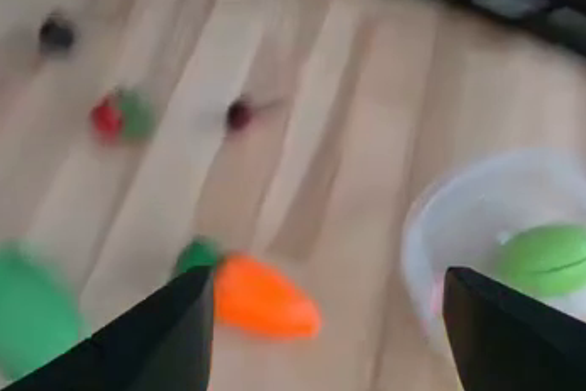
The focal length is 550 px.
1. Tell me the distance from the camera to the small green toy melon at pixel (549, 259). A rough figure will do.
354 mm.
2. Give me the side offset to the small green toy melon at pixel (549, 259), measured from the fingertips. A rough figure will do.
Right by 154 mm.
